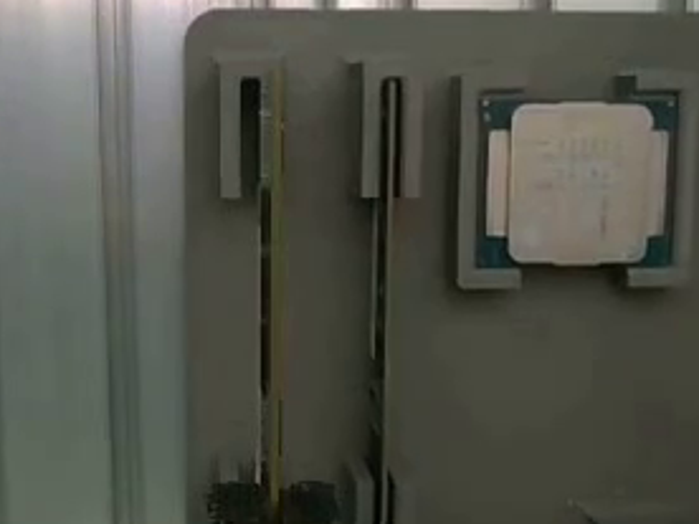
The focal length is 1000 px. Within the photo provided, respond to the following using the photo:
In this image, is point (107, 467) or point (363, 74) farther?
point (107, 467)

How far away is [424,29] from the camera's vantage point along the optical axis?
10.84 inches

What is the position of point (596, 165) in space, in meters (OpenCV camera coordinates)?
(0.065, -0.026, 0.274)

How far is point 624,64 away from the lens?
28.5 cm

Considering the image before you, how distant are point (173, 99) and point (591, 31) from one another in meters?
0.117

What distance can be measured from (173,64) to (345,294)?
3.16 inches

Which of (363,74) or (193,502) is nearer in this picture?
(363,74)

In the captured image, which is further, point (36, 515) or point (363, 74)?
point (36, 515)

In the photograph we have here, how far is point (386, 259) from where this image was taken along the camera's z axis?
26.8 centimetres

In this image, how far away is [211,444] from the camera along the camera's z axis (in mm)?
285

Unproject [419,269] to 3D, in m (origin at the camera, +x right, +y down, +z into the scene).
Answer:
(0.019, 0.002, 0.283)

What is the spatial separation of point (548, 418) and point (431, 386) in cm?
3.5

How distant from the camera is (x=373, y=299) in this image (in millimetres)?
278

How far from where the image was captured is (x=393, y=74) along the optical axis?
0.253 metres

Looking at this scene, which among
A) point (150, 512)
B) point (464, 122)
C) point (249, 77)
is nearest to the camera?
point (249, 77)

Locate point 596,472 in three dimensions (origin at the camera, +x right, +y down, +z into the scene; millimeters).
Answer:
(70, 60, 301)

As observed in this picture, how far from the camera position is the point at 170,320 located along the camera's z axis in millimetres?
282

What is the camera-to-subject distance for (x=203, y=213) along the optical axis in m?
0.276

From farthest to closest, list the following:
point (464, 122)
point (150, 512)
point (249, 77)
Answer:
point (150, 512)
point (464, 122)
point (249, 77)

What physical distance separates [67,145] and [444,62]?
0.107 m

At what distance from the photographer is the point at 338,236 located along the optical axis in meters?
0.279

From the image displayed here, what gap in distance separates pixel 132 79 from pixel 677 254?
0.514 ft

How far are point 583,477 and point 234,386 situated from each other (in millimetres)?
105
